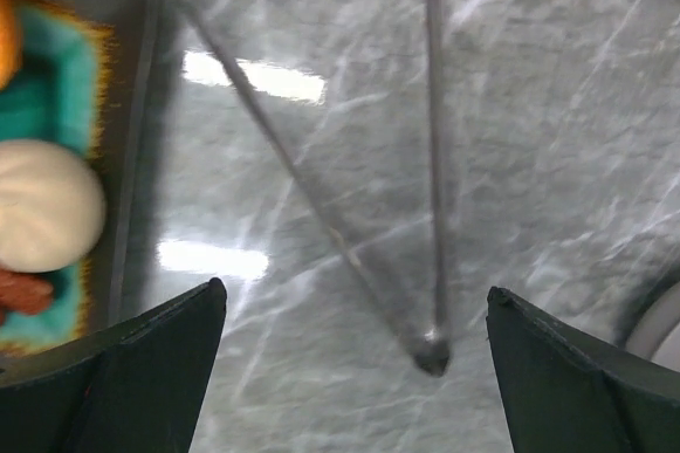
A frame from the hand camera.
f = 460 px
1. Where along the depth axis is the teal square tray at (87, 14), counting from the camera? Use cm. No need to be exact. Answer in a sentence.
Measured from the camera, the teal square tray is 20 centimeters away.
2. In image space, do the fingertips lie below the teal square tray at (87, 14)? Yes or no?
Yes.
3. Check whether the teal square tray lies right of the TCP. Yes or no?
no
